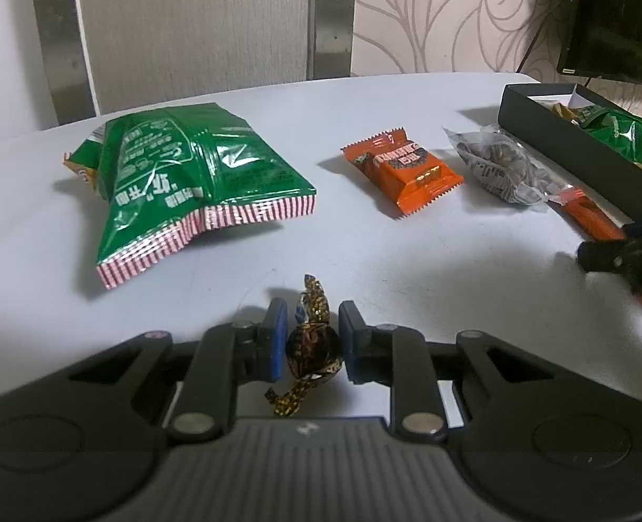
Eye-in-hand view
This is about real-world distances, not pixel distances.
dist the spot at pixel [275, 329] to the spot at pixel [542, 206]:
23 centimetres
the spot at pixel [58, 170]–the wrapped candy at [311, 345] distance:
26 centimetres
the spot at pixel [58, 170] distance to camera:
26 centimetres
the spot at pixel [275, 329] vs the wrapped candy at [311, 345] farther:
the wrapped candy at [311, 345]
Euclidean distance the spot at pixel [253, 47] to the spot at pixel [385, 342]:
43 centimetres
depth reading for the spot at pixel [385, 342]:
11 centimetres
